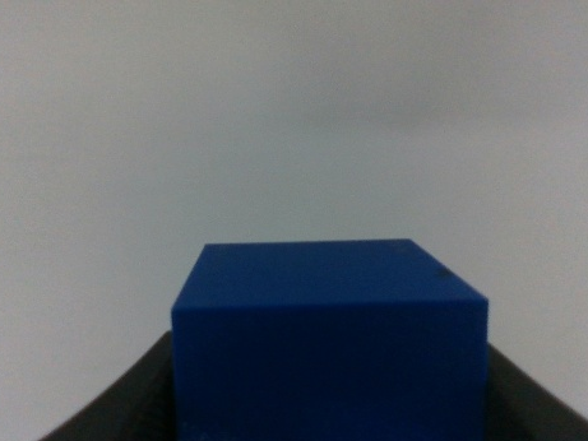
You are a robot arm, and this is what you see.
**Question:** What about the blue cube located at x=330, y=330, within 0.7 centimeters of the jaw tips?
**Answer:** No

